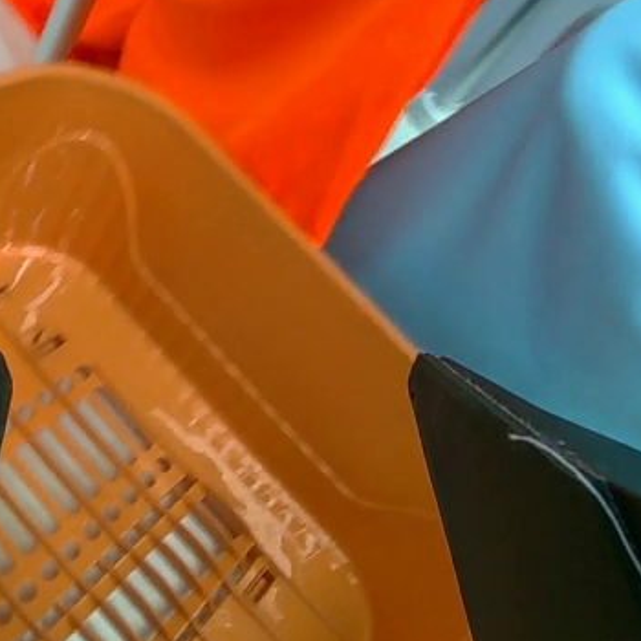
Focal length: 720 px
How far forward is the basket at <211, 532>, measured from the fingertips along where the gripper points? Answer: 3.0 inches
